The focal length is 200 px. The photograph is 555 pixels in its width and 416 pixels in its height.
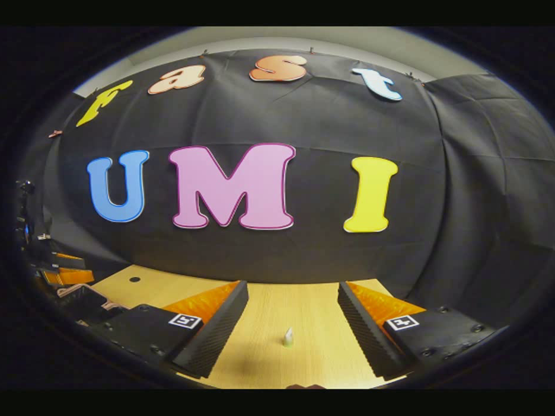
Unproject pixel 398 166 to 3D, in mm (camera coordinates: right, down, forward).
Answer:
(414, -167, 540)

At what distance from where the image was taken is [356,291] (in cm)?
11.5

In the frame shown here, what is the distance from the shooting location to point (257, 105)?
491mm

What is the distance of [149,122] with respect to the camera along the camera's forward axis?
465 millimetres

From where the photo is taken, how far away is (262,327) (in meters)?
0.445

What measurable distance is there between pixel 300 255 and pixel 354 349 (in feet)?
1.289

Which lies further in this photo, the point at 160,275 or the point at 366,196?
the point at 160,275

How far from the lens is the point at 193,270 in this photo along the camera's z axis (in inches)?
24.59

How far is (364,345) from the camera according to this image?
6.7 centimetres

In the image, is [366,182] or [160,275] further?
[160,275]

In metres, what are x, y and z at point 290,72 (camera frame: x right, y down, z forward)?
(0.032, -0.529, 0.480)

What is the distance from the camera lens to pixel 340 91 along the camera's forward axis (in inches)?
19.40

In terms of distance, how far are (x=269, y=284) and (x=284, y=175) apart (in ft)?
1.651

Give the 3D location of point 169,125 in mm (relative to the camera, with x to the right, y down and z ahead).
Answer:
(-355, -300, 478)

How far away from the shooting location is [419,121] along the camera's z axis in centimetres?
51.3

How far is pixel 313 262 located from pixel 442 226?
0.590m

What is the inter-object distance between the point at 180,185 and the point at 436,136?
1.000 m

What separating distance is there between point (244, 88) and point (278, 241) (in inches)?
22.65

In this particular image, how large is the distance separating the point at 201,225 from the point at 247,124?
37.9 cm

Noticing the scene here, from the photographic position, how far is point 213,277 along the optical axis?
2.083ft
